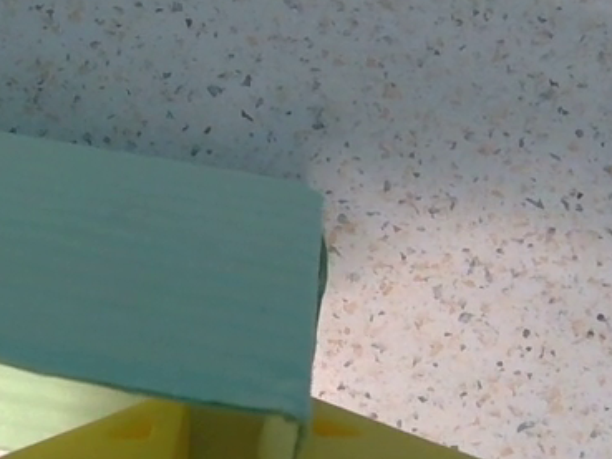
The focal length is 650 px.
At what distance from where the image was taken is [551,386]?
0.201 m

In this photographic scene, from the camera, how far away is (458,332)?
0.651ft

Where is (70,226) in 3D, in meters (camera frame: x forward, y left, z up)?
(0.100, 0.037, 0.000)

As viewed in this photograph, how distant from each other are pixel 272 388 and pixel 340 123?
0.120 m

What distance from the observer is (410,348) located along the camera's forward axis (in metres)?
0.199

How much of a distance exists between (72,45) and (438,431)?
0.519 feet

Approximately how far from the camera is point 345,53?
186mm

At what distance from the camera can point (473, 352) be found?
0.654ft

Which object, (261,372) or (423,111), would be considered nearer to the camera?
(261,372)

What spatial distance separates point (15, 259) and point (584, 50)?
164mm

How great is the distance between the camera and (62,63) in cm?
18.3

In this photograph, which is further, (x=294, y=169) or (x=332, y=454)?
(x=294, y=169)

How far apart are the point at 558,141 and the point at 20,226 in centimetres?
15.1

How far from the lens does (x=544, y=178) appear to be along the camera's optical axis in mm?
193

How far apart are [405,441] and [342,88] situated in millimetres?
127

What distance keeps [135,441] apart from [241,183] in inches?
2.10

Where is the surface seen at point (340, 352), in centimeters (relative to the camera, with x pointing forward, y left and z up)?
(19.8, -1.0, -3.6)

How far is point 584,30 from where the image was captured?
7.41 inches

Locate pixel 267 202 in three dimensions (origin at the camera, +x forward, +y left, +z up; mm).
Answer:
(111, 7, 5)

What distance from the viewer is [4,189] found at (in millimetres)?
104

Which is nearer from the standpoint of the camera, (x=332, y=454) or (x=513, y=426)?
(x=332, y=454)
